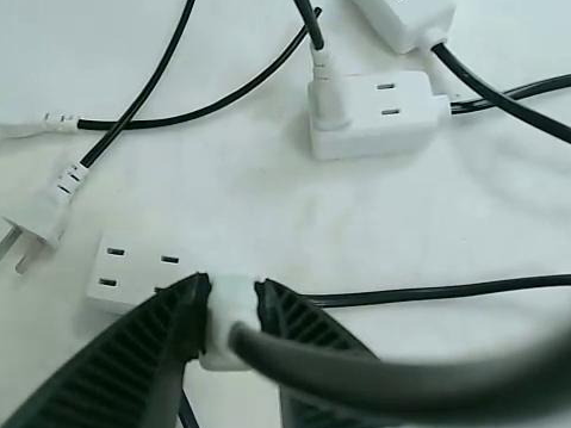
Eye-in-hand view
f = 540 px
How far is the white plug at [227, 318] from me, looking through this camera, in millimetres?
Around 120 mm.
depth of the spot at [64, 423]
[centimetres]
Approximately 8.2 cm.
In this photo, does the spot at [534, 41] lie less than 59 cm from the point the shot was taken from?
Yes.
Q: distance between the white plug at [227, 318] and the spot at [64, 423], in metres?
Close to 0.044 m.
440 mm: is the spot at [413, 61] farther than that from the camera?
No.
